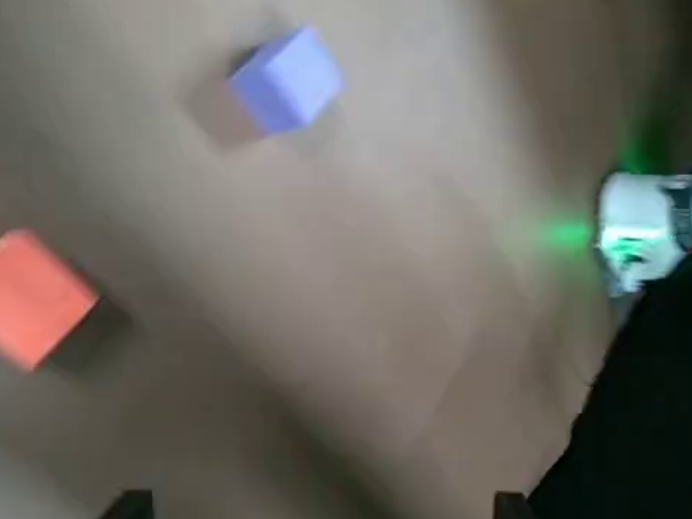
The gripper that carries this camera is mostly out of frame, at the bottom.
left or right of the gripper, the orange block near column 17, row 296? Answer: Left, that's it.
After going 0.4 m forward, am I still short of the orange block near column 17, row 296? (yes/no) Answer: No.
